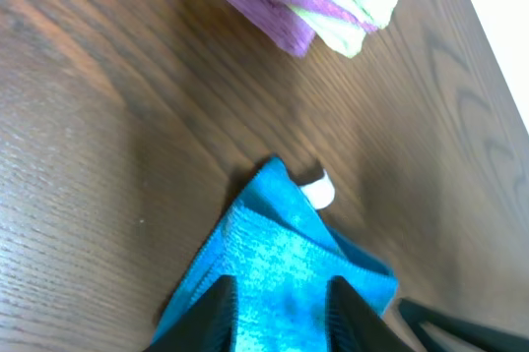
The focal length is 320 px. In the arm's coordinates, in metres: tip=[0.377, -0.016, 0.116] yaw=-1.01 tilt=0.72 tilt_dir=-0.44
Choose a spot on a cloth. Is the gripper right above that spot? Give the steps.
Cloth: pixel (272, 246)
Going straight down, the gripper lands at: (154, 216)
Error right in the picture ≈ 0.060 m
Error up in the picture ≈ -0.019 m
Picture right, in the arm's axes = (cos(yaw), sin(yaw)) = (cos(-1.01), sin(-1.01)) = (0.532, -0.847)
Picture up, in the arm's axes = (-sin(yaw), cos(yaw)) = (0.847, 0.532)
Move = error right × picture right + error up × picture up = 0.060 × (0.532, -0.847) + (-0.019) × (0.847, 0.532) = (0.016, -0.061) m
Goal = tip + move = (0.377, -0.016) + (0.016, -0.061) = (0.393, -0.077) m
Distance to move = √(0.016² + (-0.061)²) = 0.063 m
Lined up (within 0.02 m)? 0.063 ≥ 0.02, so no
